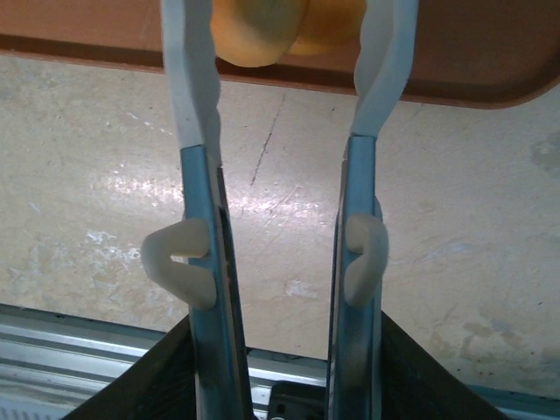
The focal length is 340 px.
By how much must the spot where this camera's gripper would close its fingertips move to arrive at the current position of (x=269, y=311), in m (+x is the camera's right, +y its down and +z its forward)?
(-0.008, 0.037, 0.137)

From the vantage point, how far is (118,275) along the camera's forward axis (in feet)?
0.77

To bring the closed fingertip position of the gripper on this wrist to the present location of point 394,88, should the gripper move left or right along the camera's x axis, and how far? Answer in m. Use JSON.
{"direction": "right", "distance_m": 0.026}

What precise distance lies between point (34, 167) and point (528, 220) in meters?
0.29

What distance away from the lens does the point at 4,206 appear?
22.1 centimetres

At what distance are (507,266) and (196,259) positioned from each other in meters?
0.20

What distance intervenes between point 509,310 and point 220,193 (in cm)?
21.3

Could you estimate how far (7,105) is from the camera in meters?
0.19

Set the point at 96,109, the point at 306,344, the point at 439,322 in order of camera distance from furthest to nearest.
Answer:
the point at 306,344, the point at 439,322, the point at 96,109

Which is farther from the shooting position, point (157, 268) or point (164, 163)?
point (164, 163)

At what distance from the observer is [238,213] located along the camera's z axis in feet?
0.67

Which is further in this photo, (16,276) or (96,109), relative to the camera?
(16,276)

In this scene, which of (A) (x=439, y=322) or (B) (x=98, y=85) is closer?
(B) (x=98, y=85)

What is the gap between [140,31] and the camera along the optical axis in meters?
0.17

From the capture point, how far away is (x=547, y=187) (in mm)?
178

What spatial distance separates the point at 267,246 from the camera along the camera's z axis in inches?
8.33

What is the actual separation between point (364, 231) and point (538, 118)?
0.494ft

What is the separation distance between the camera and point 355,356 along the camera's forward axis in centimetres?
7.1

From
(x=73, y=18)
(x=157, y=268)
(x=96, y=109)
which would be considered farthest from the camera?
(x=96, y=109)

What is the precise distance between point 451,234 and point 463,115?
6.7 cm

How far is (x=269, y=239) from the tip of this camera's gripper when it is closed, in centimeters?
11.5

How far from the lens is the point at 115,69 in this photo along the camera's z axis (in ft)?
0.58

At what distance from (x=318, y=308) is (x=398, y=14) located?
0.18 meters

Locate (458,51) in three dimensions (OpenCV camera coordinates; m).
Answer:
(0.081, -0.071, 0.155)

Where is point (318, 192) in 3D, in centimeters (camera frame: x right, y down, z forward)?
(2.1, -0.9, 19.4)

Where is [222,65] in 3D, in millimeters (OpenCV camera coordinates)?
(-28, -69, 165)

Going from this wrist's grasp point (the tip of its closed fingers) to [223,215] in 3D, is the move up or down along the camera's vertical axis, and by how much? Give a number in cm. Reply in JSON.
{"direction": "up", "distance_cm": 3.1}
